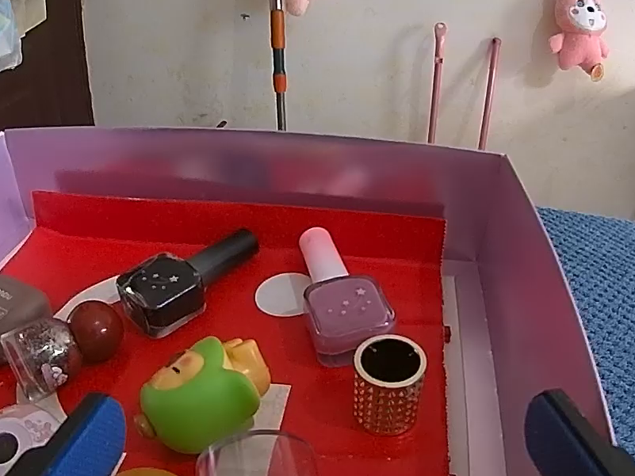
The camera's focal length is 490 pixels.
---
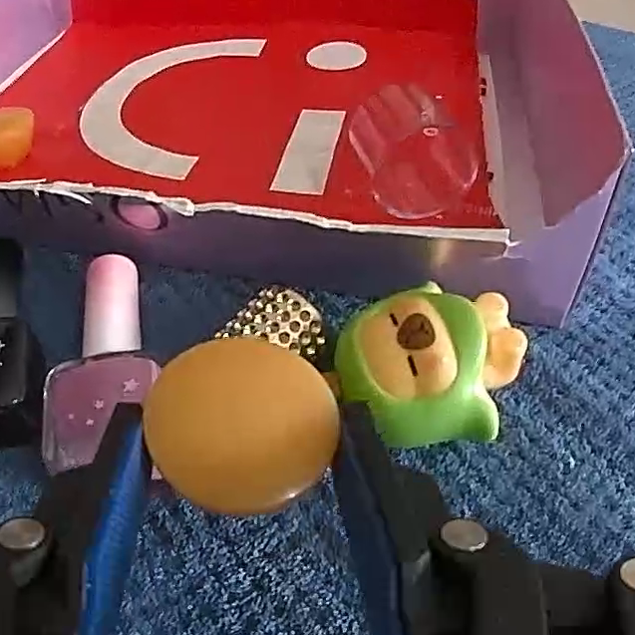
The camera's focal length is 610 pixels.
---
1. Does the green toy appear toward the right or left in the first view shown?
left
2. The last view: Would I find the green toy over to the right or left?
right
